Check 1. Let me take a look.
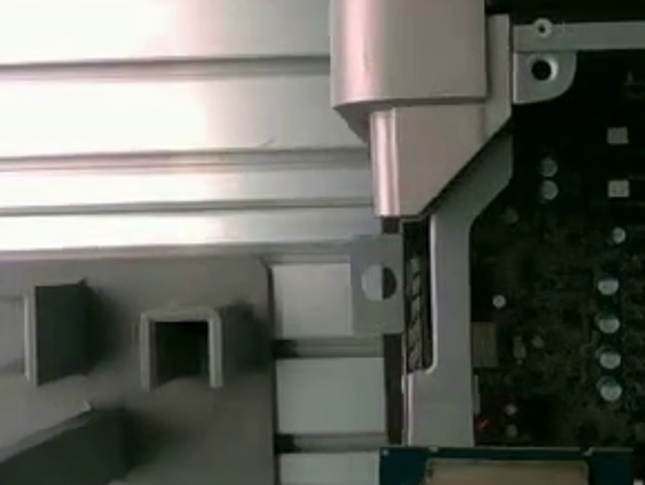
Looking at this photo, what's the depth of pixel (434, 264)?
Depth: 21.7 cm.
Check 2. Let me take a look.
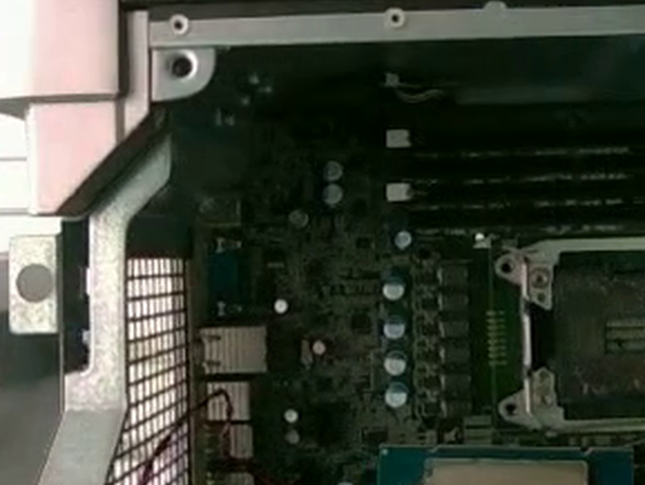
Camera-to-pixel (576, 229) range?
About 33.9 cm.
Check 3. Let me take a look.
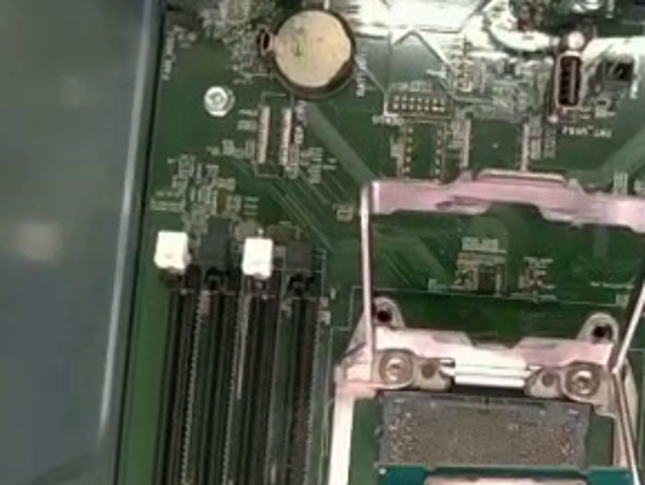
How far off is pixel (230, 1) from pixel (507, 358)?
Best guess: 11.7 cm.
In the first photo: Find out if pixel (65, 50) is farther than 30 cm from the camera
yes
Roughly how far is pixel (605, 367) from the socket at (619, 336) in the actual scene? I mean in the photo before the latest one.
Around 1.3 cm.
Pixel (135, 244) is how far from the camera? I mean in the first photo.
It's about 38.9 cm away.
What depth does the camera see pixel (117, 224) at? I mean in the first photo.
It's roughly 39.0 cm from the lens.
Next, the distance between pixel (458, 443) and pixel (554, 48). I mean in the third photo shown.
Roughly 10.4 cm in a straight line.
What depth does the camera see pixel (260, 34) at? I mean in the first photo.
The depth is 38.1 cm.
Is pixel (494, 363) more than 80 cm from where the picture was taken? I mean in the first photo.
no
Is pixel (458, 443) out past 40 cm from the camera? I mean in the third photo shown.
no
